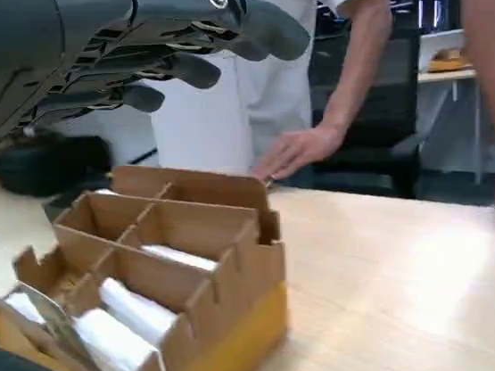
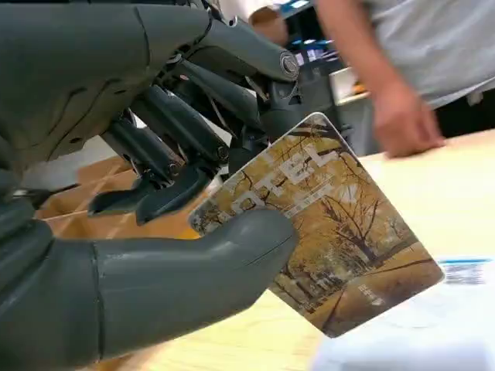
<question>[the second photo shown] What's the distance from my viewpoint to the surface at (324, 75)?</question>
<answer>Roughly 147.9 cm.</answer>
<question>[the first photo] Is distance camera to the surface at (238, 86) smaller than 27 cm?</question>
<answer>no</answer>
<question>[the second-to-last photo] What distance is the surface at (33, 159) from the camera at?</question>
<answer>The camera is 80.9 cm from the surface at (33, 159).</answer>
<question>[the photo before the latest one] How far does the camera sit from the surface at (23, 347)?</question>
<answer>27.0 cm, roughly.</answer>
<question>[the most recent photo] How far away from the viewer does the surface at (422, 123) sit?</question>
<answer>Roughly 44.9 cm.</answer>
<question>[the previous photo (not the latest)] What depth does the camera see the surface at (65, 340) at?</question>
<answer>Somewhere near 21.7 cm.</answer>
